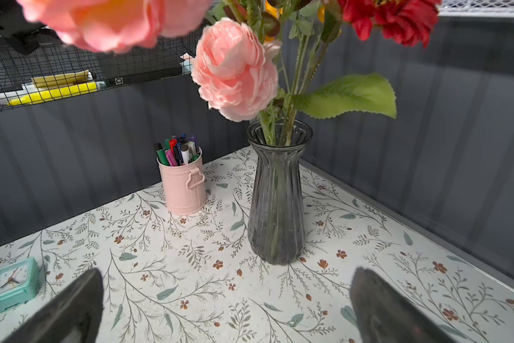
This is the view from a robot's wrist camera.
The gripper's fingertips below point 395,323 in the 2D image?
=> No.
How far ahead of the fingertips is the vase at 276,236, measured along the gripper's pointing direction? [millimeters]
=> 238 millimeters.
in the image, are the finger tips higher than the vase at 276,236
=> No.
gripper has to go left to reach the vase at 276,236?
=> No.
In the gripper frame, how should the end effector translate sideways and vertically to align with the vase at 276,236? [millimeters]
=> Right 70 millimeters, down 226 millimeters.
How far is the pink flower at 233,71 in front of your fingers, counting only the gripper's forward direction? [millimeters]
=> 132 millimeters.
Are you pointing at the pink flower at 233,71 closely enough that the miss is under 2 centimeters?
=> No.
